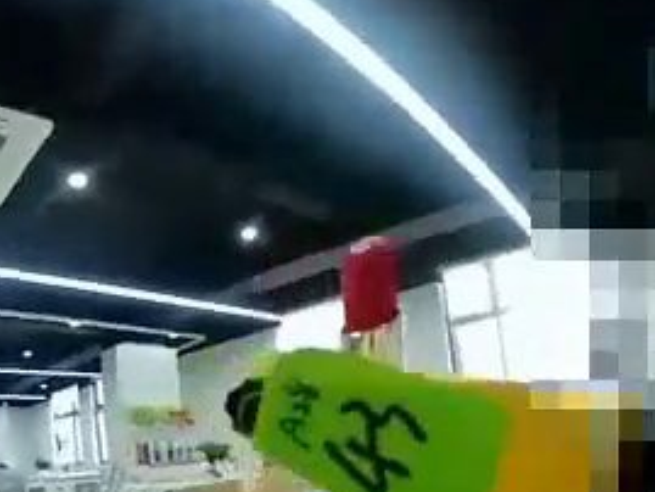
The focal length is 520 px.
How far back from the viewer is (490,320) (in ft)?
16.419

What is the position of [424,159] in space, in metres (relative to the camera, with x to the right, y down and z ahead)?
(0.742, -0.693, 3.949)

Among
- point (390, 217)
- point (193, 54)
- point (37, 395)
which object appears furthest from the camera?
point (37, 395)

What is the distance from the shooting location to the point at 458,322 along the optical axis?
5.219 m

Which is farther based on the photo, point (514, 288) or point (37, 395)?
point (37, 395)

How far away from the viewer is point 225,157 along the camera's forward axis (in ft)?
11.680

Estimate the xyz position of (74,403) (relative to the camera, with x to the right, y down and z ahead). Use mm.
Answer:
(-3600, 1988, 6321)

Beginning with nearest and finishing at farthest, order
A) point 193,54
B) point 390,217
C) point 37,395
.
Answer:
point 193,54 → point 390,217 → point 37,395

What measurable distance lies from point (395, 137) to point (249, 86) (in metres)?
1.190

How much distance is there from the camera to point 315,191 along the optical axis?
4.192m

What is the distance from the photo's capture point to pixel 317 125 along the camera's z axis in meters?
3.401

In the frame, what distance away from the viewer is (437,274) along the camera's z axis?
556.5 centimetres

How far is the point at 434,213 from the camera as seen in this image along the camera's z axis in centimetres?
477.9

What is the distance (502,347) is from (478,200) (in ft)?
4.896

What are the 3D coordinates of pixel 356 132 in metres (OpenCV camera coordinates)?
(0.190, -0.800, 3.545)

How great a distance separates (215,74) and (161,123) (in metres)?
0.522

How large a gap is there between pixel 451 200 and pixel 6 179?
11.730 ft

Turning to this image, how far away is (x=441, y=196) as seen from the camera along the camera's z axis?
448.7 cm

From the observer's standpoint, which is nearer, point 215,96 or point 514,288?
point 215,96

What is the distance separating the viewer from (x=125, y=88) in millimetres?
2722

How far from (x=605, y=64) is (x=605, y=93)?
328 millimetres

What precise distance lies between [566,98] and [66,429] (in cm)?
698.8

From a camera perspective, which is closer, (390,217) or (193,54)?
(193,54)
